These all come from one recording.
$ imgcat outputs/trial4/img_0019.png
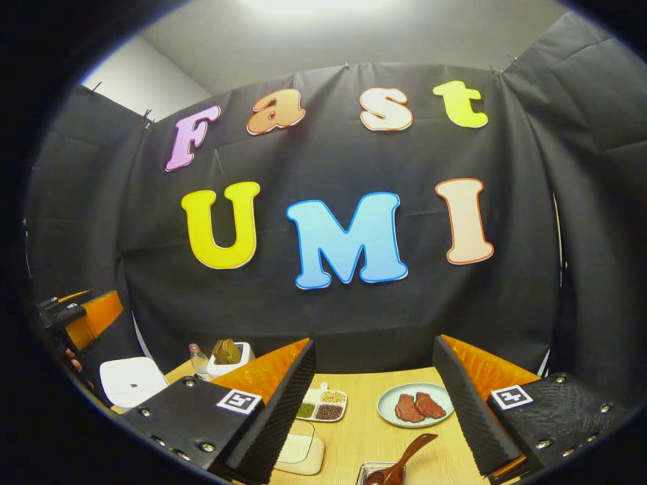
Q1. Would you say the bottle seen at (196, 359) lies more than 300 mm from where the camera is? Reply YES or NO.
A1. YES.

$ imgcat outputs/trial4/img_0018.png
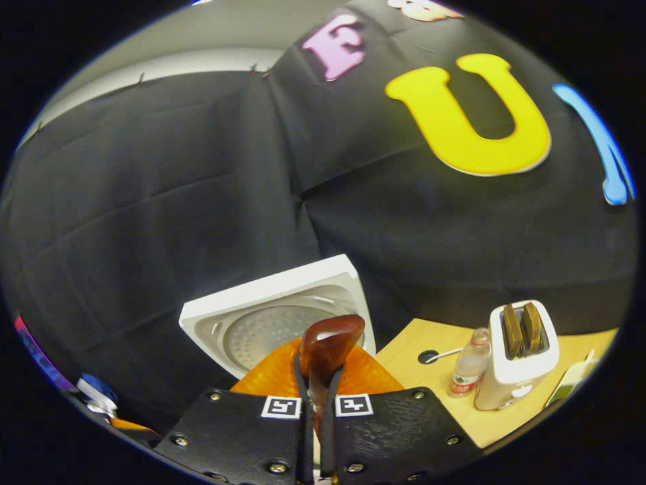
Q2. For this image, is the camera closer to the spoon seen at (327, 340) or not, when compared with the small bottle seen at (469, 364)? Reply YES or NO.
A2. YES.

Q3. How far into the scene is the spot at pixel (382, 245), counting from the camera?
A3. Around 552 mm.

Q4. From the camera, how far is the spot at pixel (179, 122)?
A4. Around 578 mm.

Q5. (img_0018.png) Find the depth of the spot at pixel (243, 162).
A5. Around 744 mm.

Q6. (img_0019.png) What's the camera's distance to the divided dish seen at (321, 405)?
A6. Around 513 mm.

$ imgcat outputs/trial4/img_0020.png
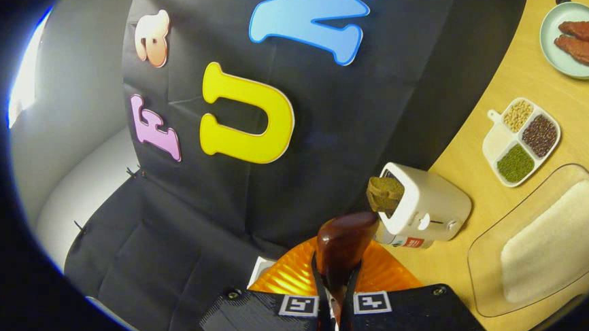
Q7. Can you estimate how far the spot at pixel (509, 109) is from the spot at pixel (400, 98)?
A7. Around 284 mm.

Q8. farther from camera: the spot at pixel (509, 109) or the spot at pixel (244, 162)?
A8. The spot at pixel (244, 162).

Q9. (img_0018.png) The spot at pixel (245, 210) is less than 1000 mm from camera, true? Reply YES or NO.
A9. YES.

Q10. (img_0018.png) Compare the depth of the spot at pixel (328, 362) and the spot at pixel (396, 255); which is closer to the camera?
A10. The spot at pixel (328, 362).

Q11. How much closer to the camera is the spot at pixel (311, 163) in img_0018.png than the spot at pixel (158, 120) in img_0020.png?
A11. 147 mm.

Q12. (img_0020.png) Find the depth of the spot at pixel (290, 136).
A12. Around 629 mm.

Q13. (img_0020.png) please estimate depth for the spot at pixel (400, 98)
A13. Around 479 mm.

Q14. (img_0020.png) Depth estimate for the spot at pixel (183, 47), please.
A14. Around 509 mm.

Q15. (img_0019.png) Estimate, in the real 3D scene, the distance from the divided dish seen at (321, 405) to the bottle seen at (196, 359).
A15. Around 384 mm.

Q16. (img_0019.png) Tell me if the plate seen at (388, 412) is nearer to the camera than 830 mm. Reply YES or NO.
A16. YES.

